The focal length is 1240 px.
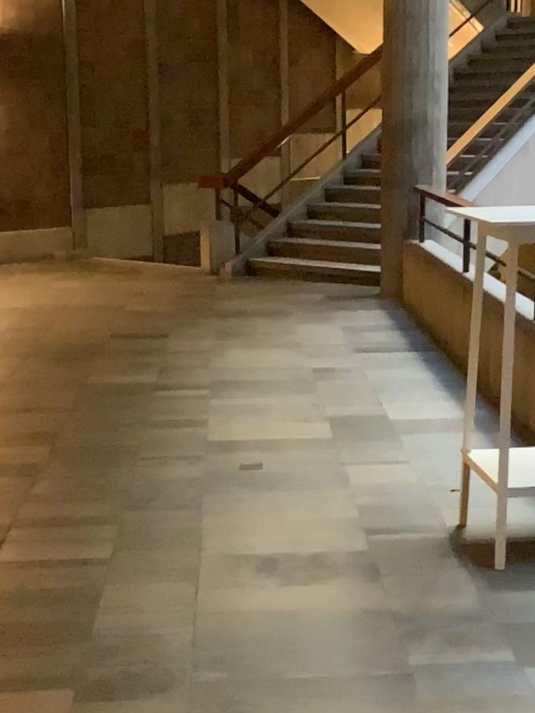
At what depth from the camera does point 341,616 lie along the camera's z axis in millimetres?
3762

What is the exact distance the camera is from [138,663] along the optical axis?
3469mm

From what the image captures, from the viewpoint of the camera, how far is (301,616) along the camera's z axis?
3.76 m

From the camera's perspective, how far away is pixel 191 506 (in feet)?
15.6

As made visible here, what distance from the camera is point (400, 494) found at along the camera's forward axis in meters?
4.86
